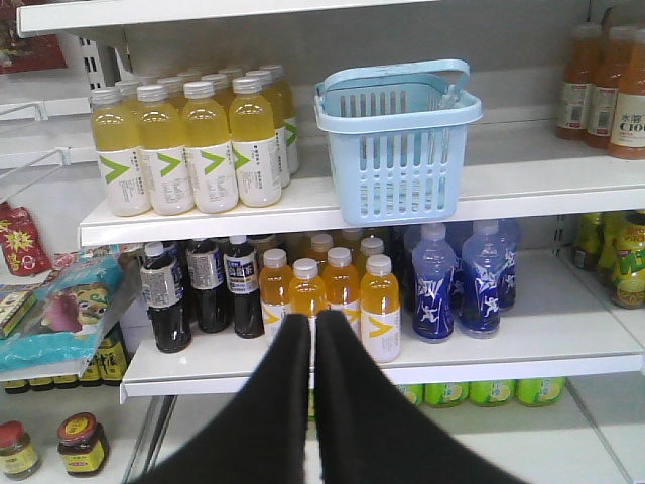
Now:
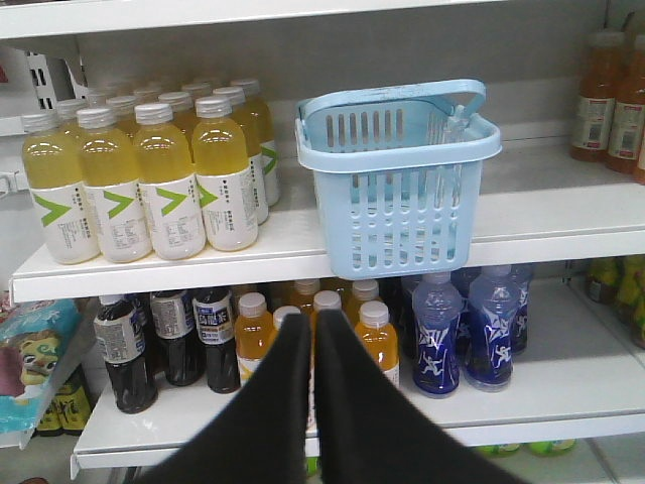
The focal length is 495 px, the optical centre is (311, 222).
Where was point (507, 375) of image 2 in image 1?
[495, 324]
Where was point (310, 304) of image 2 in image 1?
[324, 259]
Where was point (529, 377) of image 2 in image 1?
[516, 328]
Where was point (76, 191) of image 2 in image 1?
[133, 154]
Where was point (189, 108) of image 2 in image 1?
[226, 87]
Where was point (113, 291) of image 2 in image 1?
[162, 238]
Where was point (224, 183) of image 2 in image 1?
[255, 148]
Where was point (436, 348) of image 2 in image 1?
[433, 297]
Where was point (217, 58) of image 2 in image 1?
[244, 48]
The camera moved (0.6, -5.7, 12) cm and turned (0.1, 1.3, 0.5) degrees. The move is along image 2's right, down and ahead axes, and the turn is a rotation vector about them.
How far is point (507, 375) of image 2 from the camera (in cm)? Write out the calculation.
In image 1: (495, 324)
Lens distortion: small
Corrected for the turn = (495, 324) rotated by (-0.1, -1.3, -0.5) degrees = (483, 323)
Disparity in y = 323 − 375 = -52 px
Pixels from centre = 323 − 222 = 101 px
Depth = (focal length × move down − pixels from centre × move ahead) / disparity = (495 × (-5.7) − 101 × 12) / (-52) = (-2821.5 − 1212) / (-52) = -4033.5 / (-52) = 77.6 cm
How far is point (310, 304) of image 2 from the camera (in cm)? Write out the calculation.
In image 1: (324, 259)
Lens distortion: small
Corrected for the turn = (324, 259) rotated by (-0.1, -1.3, -0.5) degrees = (313, 260)
Disparity in y = 260 − 304 = -44 px
Pixels from centre = 260 − 222 = 38 px
Depth = (focal length × move down − pixels from centre × move ahead) / disparity = (495 × (-5.7) − 38 × 12) / (-44) = (-2821.5 − 456) / (-44) = -3277.5 / (-44) = 74.5 cm
